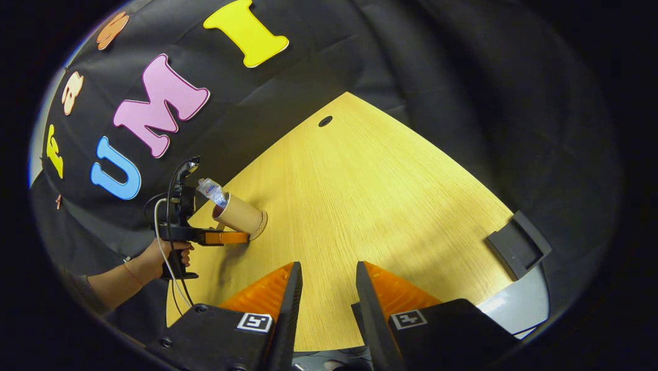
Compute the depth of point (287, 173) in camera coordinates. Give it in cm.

54.1 centimeters

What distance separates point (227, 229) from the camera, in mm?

541 millimeters

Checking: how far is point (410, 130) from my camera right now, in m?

0.357 meters

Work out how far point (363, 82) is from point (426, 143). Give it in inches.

18.7 inches

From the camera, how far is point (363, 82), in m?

0.637 meters

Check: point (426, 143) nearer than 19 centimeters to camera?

No

